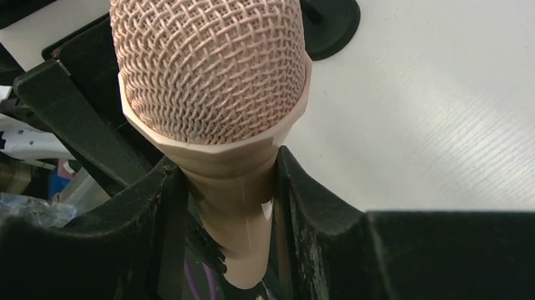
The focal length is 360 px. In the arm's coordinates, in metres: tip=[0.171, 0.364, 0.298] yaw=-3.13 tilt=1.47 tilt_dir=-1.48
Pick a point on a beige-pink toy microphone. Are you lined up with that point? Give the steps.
Beige-pink toy microphone: pixel (215, 62)
Spot straight below the gripper: (428, 246)
Gap right in the picture ≈ 0.049 m, after correcting for the viewing angle (in raw pixels, the point is left of the landing spot)
Gap up in the picture ≈ -0.016 m, after correcting for the viewing angle (in raw pixels, the point is above the landing spot)
Picture right, in the arm's axes = (cos(yaw), sin(yaw)) = (cos(-3.13), sin(-3.13)) = (-1.000, -0.012)
Picture up, in the arm's axes = (-sin(yaw), cos(yaw)) = (0.012, -1.000)
Move = gap right · picture right + gap up · picture up = 0.049 · (-1.000, -0.012) + (-0.016) · (0.012, -1.000) = (-0.049, 0.015) m
Target = tip + move = (0.171, 0.364) + (-0.049, 0.015) = (0.122, 0.379) m
Length of the move = √((-0.049)² + 0.015²) = 0.051 m
Lined up (within 0.02 m)? 0.051 ≥ 0.02, so no
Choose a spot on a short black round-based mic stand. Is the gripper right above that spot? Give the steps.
Short black round-based mic stand: pixel (331, 13)
Spot straight below the gripper: (428, 246)
Gap right in the picture ≈ -0.039 m
Gap up in the picture ≈ 0.317 m
Picture right, in the arm's axes = (cos(yaw), sin(yaw)) = (cos(-3.13), sin(-3.13)) = (-1.000, -0.012)
Picture up, in the arm's axes = (-sin(yaw), cos(yaw)) = (0.012, -1.000)
Move = gap right · picture right + gap up · picture up = -0.039 · (-1.000, -0.012) + 0.317 · (0.012, -1.000) = (0.043, -0.317) m
Target = tip + move = (0.171, 0.364) + (0.043, -0.317) = (0.214, 0.047) m
Length of the move = √(0.043² + (-0.317)²) = 0.320 m
Lined up (within 0.02 m)? 0.320 ≥ 0.02, so no
